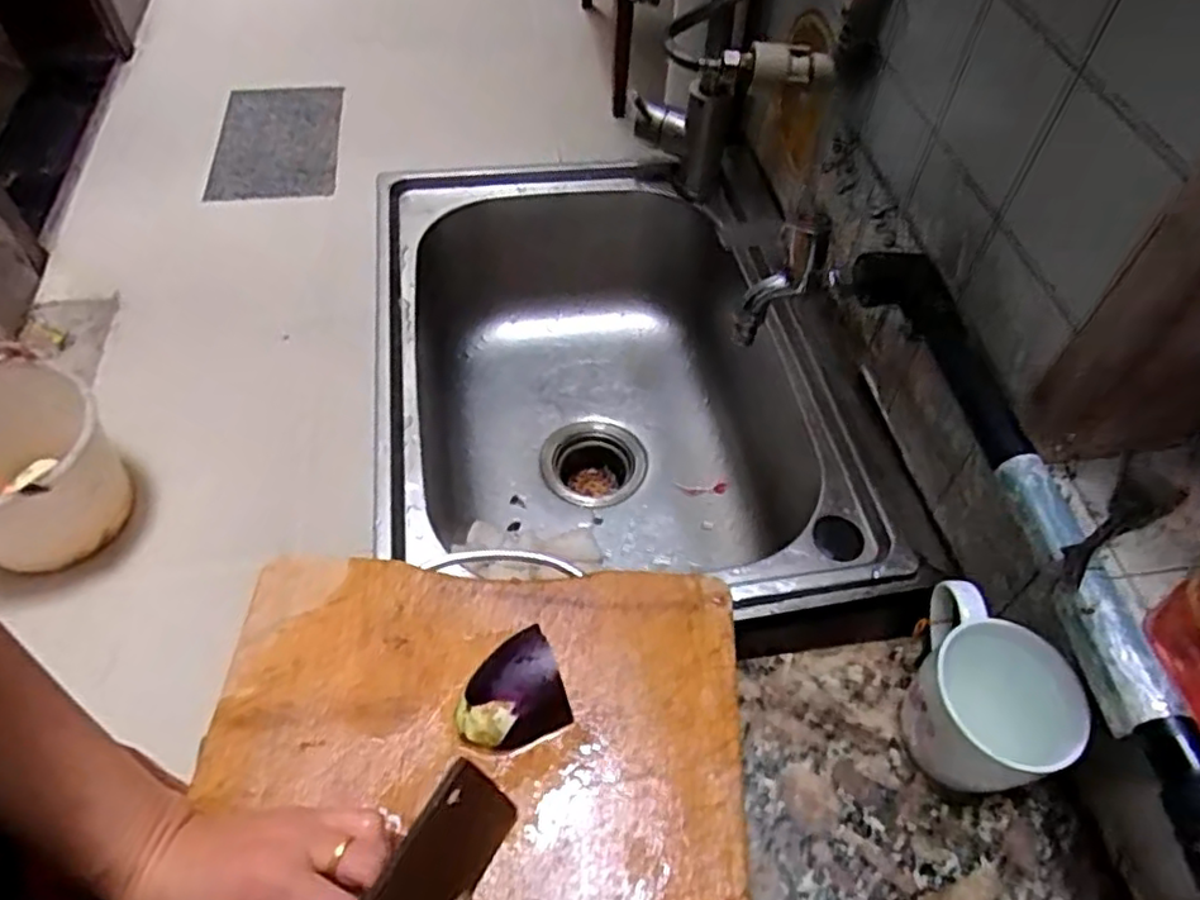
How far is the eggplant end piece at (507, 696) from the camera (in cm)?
43.6
